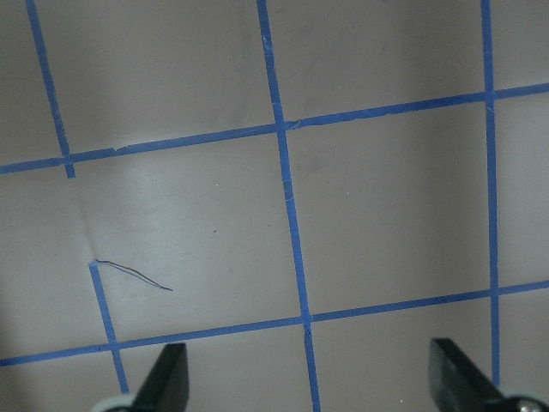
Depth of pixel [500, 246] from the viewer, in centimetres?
Maybe 48.7 cm.
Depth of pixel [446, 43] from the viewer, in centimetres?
Maybe 43.6 cm.
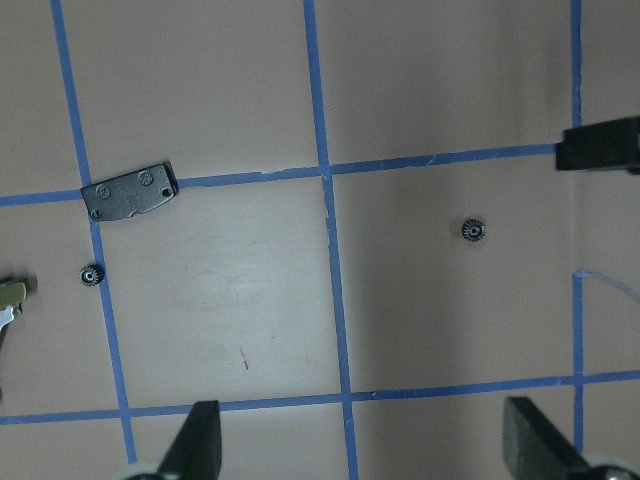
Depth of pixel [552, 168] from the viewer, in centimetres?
Maybe 44.6 cm.
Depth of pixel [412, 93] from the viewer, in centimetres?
Maybe 44.0 cm.
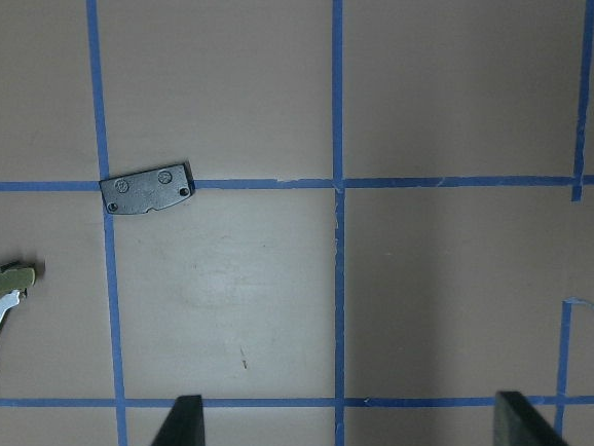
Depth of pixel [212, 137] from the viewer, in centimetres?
Maybe 48.4 cm.
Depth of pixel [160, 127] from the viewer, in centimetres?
Maybe 48.5 cm.
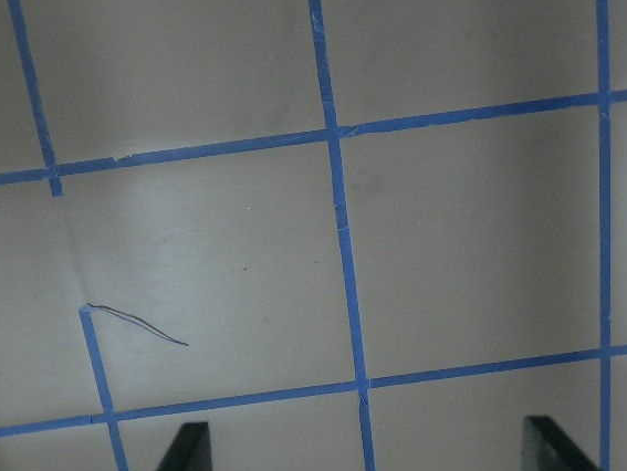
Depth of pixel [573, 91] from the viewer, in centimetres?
Maybe 44.1 cm.
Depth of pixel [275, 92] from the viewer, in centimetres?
Maybe 44.0 cm.
